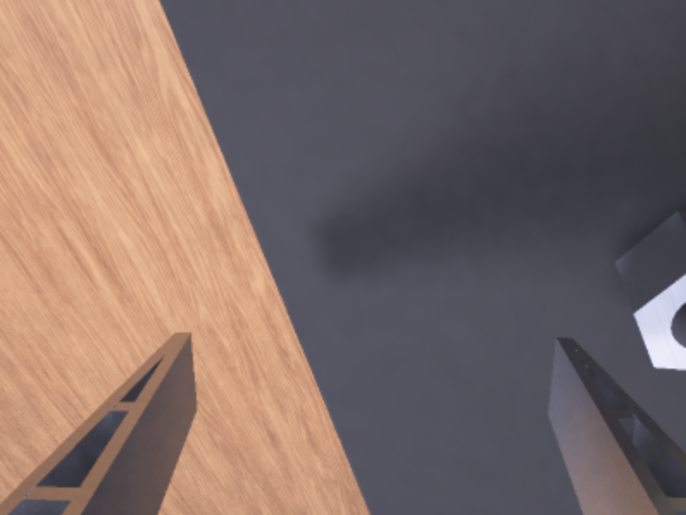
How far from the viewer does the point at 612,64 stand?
12.2cm

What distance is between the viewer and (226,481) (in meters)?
1.52

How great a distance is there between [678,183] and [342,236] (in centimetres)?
7.5

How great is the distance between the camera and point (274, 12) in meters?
0.12

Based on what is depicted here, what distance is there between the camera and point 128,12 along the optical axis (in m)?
0.83

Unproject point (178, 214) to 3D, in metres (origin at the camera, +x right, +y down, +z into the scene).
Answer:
(-0.256, -0.069, 1.038)

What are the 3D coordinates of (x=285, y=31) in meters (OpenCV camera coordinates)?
(-0.011, -0.044, 0.124)

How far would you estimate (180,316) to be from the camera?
118.8 cm

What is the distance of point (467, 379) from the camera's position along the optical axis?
0.608 feet

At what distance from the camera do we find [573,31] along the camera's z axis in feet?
0.39

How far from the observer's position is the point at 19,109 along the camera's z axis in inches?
36.96

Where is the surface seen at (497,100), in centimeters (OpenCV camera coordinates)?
(3.1, -3.2, 13.0)

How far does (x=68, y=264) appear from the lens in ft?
3.71

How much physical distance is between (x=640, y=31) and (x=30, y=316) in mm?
1274
